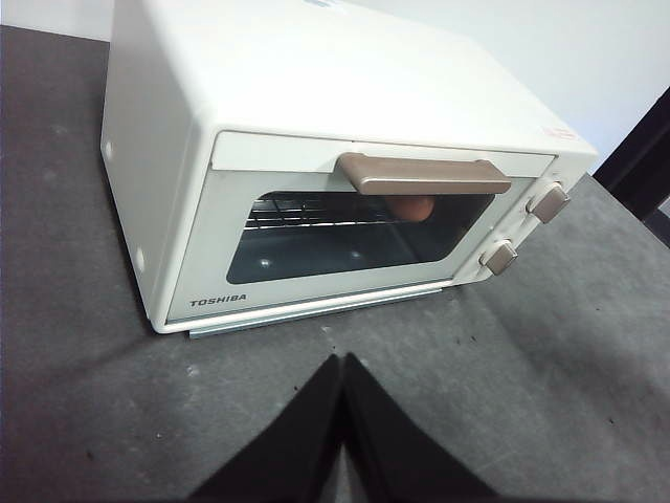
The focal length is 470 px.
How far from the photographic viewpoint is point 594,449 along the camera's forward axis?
467 millimetres

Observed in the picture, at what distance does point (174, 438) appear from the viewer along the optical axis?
31.8cm

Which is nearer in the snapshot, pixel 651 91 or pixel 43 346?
pixel 43 346

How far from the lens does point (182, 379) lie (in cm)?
34.9

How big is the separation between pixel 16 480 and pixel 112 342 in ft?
0.342

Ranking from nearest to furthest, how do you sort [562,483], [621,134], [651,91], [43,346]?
[43,346] → [562,483] → [651,91] → [621,134]

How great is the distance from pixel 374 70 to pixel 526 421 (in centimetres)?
34.8

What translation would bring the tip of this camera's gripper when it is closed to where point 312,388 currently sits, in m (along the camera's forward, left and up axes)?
(-0.023, 0.007, 0.001)

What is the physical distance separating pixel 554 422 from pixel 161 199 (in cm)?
41.7

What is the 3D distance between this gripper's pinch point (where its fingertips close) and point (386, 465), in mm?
52

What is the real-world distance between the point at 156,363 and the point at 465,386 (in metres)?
0.280

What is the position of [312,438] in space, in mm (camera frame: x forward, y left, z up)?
(82, 5, -32)

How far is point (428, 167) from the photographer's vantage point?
0.304m

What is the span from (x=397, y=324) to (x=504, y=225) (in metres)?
0.142

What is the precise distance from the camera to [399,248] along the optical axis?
17.16 inches

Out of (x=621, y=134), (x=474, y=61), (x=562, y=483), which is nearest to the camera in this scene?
(x=562, y=483)

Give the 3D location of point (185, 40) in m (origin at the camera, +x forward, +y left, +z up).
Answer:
(0.260, 0.086, 0.115)

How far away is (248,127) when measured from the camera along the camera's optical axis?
0.232m

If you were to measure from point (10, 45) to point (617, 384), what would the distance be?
0.802m

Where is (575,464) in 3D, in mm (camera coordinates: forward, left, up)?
(443, -215, -197)

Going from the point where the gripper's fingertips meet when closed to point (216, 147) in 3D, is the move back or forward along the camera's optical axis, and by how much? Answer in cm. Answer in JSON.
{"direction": "forward", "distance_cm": 11.0}

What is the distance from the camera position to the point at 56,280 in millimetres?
364

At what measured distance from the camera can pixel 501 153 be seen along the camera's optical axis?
0.357 metres

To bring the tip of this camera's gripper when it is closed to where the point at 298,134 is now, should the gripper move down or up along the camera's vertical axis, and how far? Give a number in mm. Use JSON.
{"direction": "up", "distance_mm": 91}

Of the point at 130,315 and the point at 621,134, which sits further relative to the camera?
the point at 621,134

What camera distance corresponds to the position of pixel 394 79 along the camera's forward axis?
35.1cm

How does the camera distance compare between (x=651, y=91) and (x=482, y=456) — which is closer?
(x=482, y=456)
